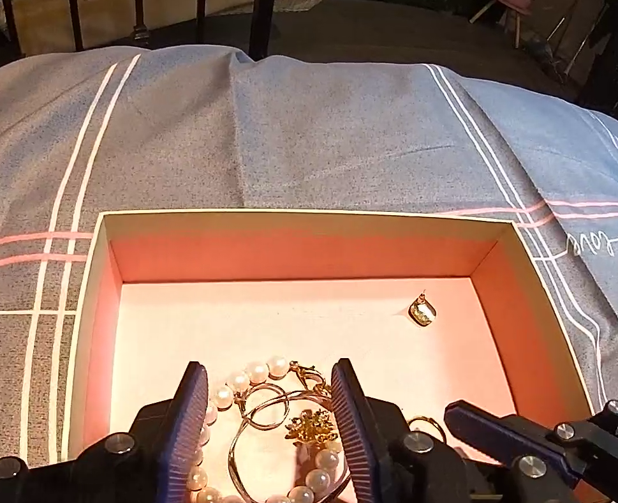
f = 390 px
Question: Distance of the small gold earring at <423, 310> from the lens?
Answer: 195 mm

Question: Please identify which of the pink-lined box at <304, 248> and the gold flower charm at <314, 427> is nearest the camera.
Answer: the gold flower charm

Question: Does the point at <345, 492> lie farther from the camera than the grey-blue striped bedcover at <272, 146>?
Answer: no

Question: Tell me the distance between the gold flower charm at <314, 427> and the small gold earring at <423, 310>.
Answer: 84 mm

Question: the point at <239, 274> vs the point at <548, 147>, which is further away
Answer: the point at <548, 147>

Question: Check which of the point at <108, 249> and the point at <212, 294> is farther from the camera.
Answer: the point at <212, 294>

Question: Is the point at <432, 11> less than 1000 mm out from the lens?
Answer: no

